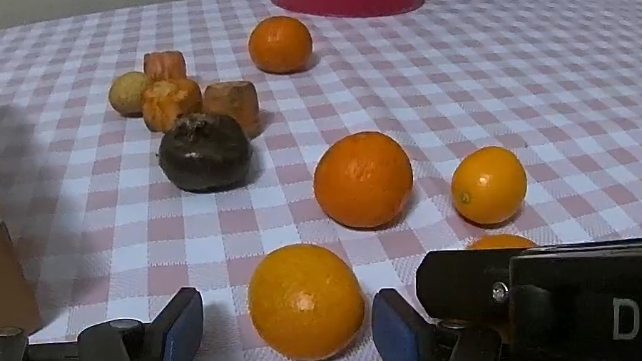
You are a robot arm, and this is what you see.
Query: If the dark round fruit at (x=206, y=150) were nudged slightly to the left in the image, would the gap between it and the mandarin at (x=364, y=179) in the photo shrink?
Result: no
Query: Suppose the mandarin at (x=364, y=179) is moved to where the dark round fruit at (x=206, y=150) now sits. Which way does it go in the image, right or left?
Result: left
